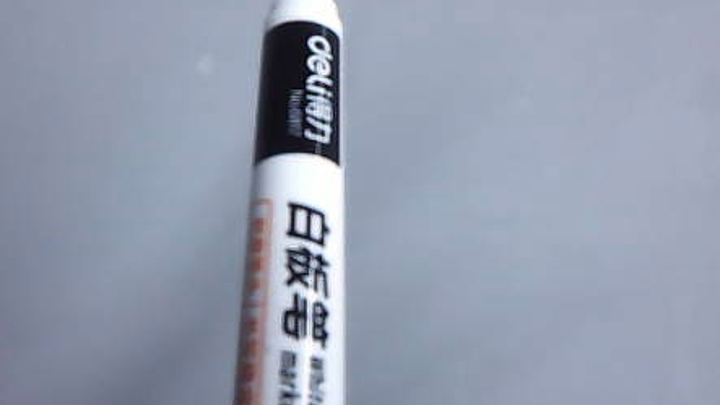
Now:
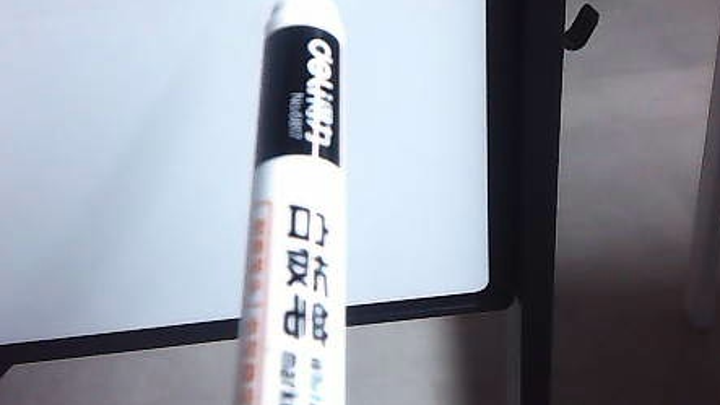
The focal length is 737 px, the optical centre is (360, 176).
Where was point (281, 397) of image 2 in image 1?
moved
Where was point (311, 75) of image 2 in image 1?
moved
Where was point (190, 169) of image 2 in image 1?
out of view
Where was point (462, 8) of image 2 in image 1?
out of view
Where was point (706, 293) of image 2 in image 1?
out of view
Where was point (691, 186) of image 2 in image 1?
out of view
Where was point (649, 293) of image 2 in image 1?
out of view
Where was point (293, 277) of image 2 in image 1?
moved
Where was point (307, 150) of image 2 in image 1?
moved
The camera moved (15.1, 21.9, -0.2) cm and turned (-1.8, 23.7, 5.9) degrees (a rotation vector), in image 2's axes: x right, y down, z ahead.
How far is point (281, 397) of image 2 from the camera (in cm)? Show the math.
Match in image 1: it moved, so can't triangulate
Depth ~ 9.2 cm
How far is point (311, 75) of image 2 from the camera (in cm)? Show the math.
Match in image 1: it moved, so can't triangulate
Depth ~ 12.4 cm
